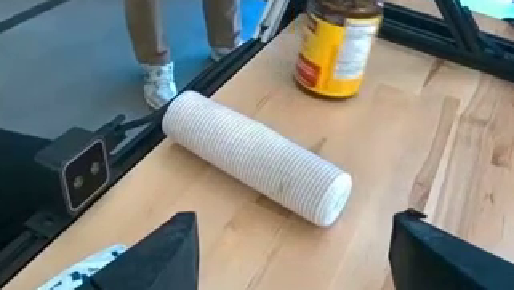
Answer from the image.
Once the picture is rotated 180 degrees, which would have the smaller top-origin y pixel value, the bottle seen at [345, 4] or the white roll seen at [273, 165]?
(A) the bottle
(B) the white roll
(B) the white roll
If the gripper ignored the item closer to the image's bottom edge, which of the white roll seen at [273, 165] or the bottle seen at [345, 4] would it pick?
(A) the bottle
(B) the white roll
(A) the bottle
